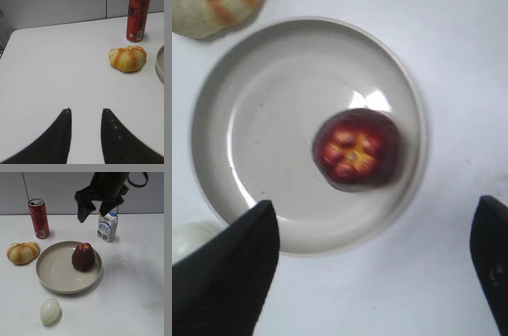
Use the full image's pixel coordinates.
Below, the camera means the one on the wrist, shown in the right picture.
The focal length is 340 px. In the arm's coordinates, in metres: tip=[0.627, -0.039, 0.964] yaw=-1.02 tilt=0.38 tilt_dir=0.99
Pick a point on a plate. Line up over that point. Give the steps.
Plate: at (245, 140)
Where the gripper would land: (406, 169)
Gap right in the image ≈ -0.149 m
Gap up in the image ≈ 0.023 m
Image right, in the arm's axes = (cos(yaw), sin(yaw)) = (cos(-1.02), sin(-1.02)) = (0.523, -0.852)
Image up, in the arm's axes = (-sin(yaw), cos(yaw)) = (0.852, 0.523)
Move = gap right * image right + gap up * image up = -0.149 * (0.523, -0.852) + 0.023 * (0.852, 0.523) = (-0.058, 0.139) m
New position = tip + move = (0.627, -0.039) + (-0.058, 0.139) = (0.569, 0.100) m
Distance to move = sqrt((-0.058)^2 + 0.139^2) = 0.151 m
Already lined up (within 0.02 m)? 0.151 >= 0.02, so no
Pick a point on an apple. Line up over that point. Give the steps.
Apple: at (355, 148)
Where the gripper would land: (406, 169)
Gap right in the image ≈ -0.037 m
Gap up in the image ≈ 0.019 m
Image right, in the arm's axes = (cos(yaw), sin(yaw)) = (cos(-1.02), sin(-1.02)) = (0.523, -0.852)
Image up, in the arm's axes = (-sin(yaw), cos(yaw)) = (0.852, 0.523)
Move = gap right * image right + gap up * image up = -0.037 * (0.523, -0.852) + 0.019 * (0.852, 0.523) = (-0.003, 0.041) m
New position = tip + move = (0.627, -0.039) + (-0.003, 0.041) = (0.624, 0.002) m
Distance to move = sqrt((-0.003)^2 + 0.041^2) = 0.041 m
Already lined up (within 0.02 m)? 0.041 >= 0.02, so no
